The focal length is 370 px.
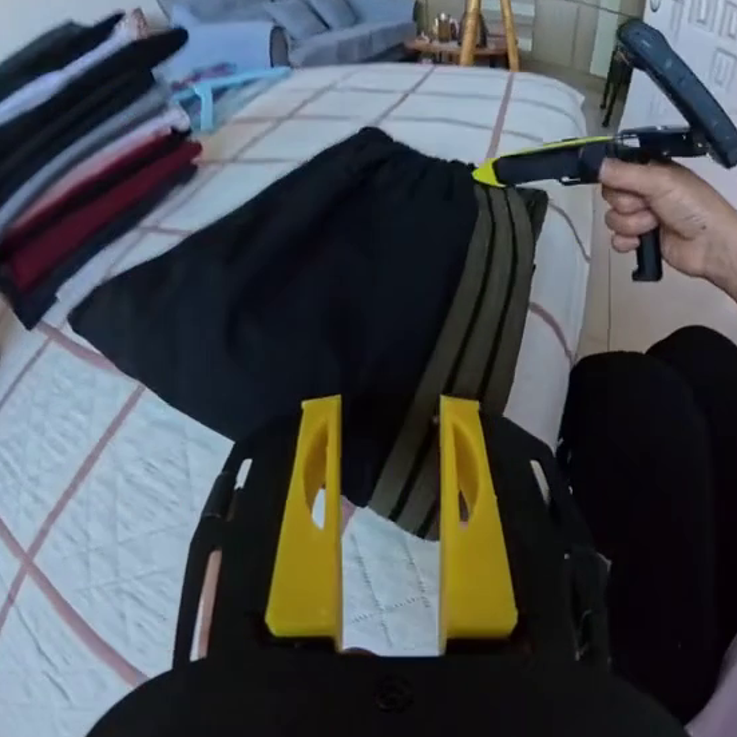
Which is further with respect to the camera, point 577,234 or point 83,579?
point 577,234

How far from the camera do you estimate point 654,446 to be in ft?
0.982

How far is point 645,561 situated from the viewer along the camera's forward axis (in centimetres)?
25.2

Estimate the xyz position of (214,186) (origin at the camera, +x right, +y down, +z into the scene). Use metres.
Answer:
(-0.270, -0.325, 0.593)

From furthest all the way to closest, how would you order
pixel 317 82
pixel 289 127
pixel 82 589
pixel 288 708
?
pixel 317 82
pixel 289 127
pixel 82 589
pixel 288 708

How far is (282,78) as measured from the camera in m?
1.054

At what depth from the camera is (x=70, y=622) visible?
203 mm

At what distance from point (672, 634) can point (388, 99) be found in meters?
1.067

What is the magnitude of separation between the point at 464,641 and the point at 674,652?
344 mm

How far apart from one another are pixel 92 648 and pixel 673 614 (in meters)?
0.492

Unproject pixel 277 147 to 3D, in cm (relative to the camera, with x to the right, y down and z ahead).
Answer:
(-17.7, -43.2, 65.5)

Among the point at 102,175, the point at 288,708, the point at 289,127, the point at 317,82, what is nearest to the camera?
the point at 288,708

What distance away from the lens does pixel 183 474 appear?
276 millimetres

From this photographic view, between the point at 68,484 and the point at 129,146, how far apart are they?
0.510 metres

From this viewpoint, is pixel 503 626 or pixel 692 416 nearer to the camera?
pixel 503 626

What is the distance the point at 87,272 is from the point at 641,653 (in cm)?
85.4

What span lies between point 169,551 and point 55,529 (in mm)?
142

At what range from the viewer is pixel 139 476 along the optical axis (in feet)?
0.914

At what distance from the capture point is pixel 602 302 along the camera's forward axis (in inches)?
49.78

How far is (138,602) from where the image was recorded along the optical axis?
216mm

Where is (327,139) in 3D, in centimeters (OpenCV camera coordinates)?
(-8.1, -44.1, 65.1)

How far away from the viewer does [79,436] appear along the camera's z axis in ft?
1.028

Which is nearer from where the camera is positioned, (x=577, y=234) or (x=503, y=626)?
(x=503, y=626)
